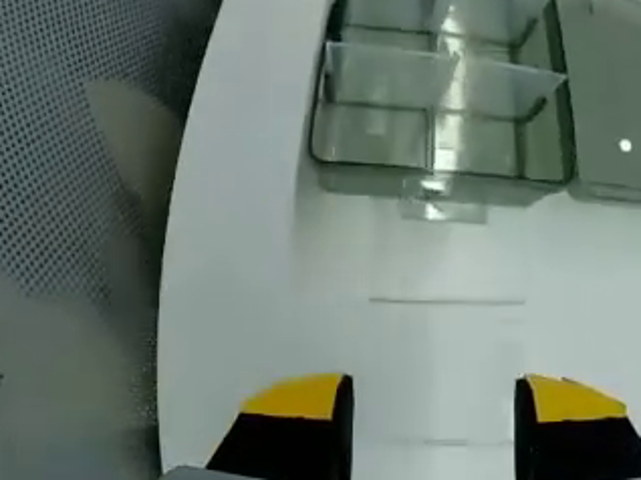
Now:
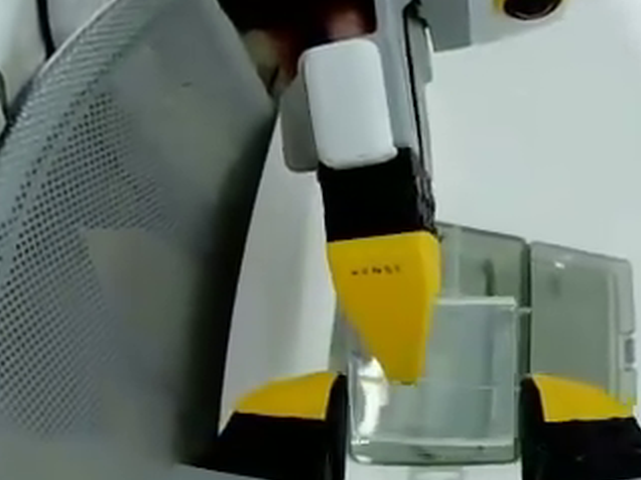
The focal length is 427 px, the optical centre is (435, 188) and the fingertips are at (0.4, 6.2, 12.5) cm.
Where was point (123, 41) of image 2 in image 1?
out of view
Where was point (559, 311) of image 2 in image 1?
[597, 28]
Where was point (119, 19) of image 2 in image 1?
out of view
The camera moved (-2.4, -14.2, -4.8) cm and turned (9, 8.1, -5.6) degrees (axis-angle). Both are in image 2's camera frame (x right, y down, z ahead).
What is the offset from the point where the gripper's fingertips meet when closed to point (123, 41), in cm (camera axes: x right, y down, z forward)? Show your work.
In image 1: out of view, so can't triangulate
Depth by eye ~ 16.8 cm
Right of the camera ~ -16.1 cm
Down from the camera ~ -7.6 cm
From the fingertips = (right, down, depth) - fingertips = (-16.1, -7.6, 16.8) - (0.4, 6.2, 12.5) = (-16.5, -13.8, 4.3) cm
Between the fingers? no
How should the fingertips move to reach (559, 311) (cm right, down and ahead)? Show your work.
In image 1: (597, 28)
Lens distortion: too large to triangulate
Depth by eye ~ 30.8 cm
Right of the camera ~ 9.5 cm
Down from the camera ~ 9.4 cm
From the fingertips = (right, down, depth) - fingertips = (9.5, 9.4, 30.8) - (0.4, 6.2, 12.5) = (9.1, 3.2, 18.3) cm
Between the fingers? no
